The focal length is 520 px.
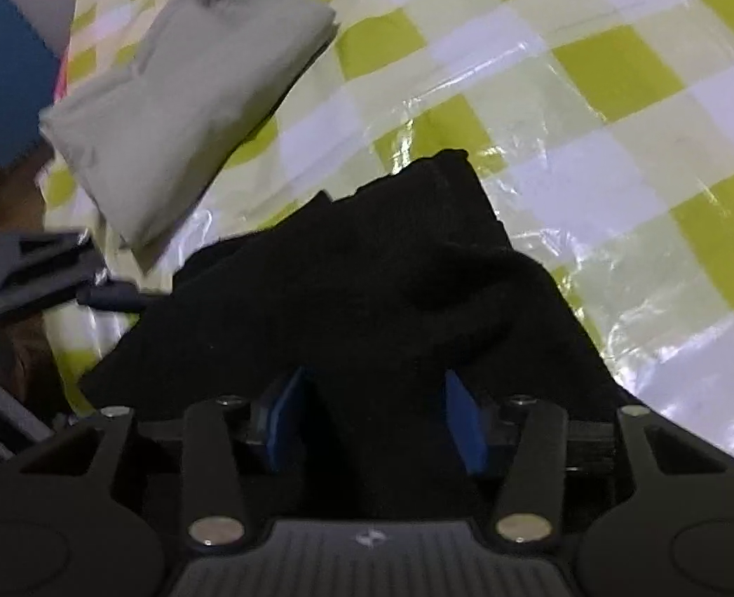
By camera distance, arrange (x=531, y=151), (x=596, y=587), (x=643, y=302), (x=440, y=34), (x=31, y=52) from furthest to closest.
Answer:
1. (x=31, y=52)
2. (x=440, y=34)
3. (x=531, y=151)
4. (x=643, y=302)
5. (x=596, y=587)

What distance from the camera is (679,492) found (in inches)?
2.36

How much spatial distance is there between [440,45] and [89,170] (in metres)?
0.254

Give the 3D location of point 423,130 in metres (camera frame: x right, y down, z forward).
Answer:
(0.030, -0.089, 0.269)

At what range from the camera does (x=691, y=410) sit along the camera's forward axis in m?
0.173

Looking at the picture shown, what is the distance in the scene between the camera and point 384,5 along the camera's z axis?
12.82 inches

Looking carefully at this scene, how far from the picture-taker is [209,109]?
12.85 inches

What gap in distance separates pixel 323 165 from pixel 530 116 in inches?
4.70

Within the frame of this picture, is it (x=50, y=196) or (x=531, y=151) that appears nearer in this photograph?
(x=531, y=151)

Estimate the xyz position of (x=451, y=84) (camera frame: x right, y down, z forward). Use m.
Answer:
(0.048, -0.118, 0.273)

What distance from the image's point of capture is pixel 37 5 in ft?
4.390

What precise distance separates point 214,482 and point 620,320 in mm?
180

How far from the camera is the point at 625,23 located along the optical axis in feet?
0.793

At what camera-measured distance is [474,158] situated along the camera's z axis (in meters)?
0.251

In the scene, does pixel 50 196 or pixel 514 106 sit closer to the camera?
pixel 514 106

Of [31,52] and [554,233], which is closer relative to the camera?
[554,233]

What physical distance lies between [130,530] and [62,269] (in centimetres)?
21.8

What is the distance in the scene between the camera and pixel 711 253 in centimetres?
18.9

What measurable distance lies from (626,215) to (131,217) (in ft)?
0.937

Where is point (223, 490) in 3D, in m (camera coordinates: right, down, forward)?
(-0.019, 0.026, 0.066)

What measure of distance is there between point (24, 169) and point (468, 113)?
1.950 m

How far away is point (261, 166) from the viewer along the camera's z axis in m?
0.321

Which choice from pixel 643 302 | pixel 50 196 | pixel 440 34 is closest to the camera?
pixel 643 302
